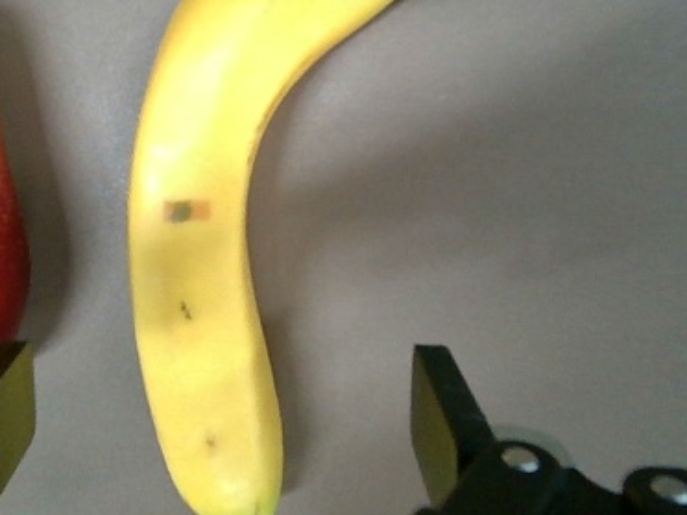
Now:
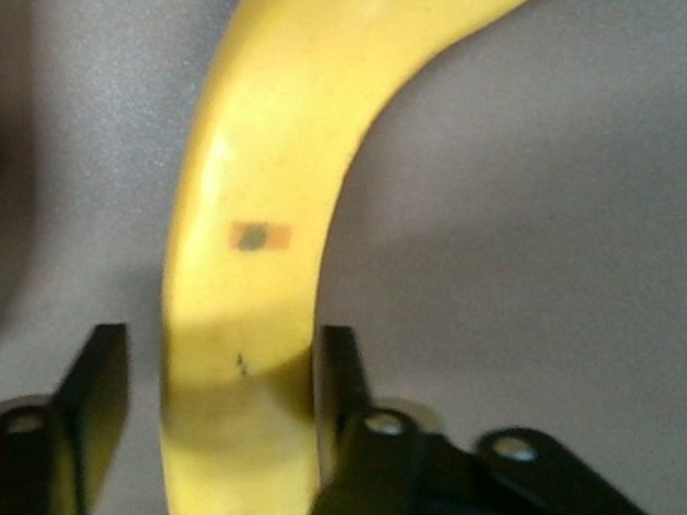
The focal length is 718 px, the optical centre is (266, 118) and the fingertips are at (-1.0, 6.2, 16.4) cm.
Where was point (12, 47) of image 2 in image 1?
[21, 99]
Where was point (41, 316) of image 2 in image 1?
[90, 310]
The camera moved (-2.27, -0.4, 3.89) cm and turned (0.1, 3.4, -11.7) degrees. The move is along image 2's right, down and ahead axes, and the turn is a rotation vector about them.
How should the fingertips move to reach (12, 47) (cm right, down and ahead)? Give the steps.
Same point in image 1: (21, 99)
Lens distortion: small
Corrected for the turn = (21, 99) rotated by (-0.1, -3.4, 11.7) degrees = (-18, 45)
Parallax in x = -18 - 12 = -30 px
Pixels from centre = -18 - 266 = -284 px
Depth = (focal length × move right - pixels from centre × move ahead) / parallax = (718 × (-2.27) - (-284) × 3.89) / (-30) = (-1629.86 - (-1104.76)) / (-30) = -525.1 / (-30) = 17.5 cm
Right of the camera = (x - centre x) × depth / focal length = (12 - 266) × 17.5 / 718 = -6.2 cm
Down from the camera = (y - centre y) × depth / focal length = (47 - 118) × 17.5 / 718 = -1.7 cm
Offset = (right, down, depth) - fingertips = (-6.2, -1.7, 17.5) - (-1.0, 6.2, 16.4) = (-5.2, -7.9, 1.1) cm
Would closing now pinch that exact spot? no
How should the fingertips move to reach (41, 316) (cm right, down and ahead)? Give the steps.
Same point in image 1: (90, 310)
Lens distortion: small
Corrected for the turn = (90, 310) rotated by (-0.1, -3.4, 11.7) degrees = (8, 270)
Parallax in y = 270 - 316 = -46 px
Pixels from centre = 270 - 118 = 152 px
Depth = (focal length × move down - pixels from centre × move ahead) / parallax = (718 × (-0.4) - 152 × 3.89) / (-46) = (-287.2 - 591.28) / (-46) = -878.48 / (-46) = 19.1 cm
Right of the camera = (x - centre x) × depth / focal length = (41 - 266) × 19.1 / 718 = -6.0 cm
Down from the camera = (y - centre y) × depth / focal length = (316 - 118) × 19.1 / 718 = 5.3 cm
Offset = (right, down, depth) - fingertips = (-6.0, 5.3, 19.1) - (-1.0, 6.2, 16.4) = (-5.0, -0.9, 2.7) cm
Would closing now pinch that exact spot? no
